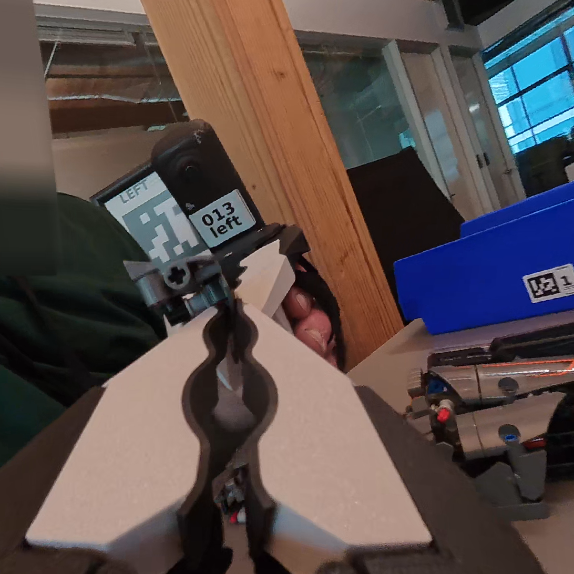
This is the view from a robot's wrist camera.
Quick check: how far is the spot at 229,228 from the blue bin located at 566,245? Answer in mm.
approximately 317 mm
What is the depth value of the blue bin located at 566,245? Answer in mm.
approximately 434 mm
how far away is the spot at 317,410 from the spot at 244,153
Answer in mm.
approximately 759 mm
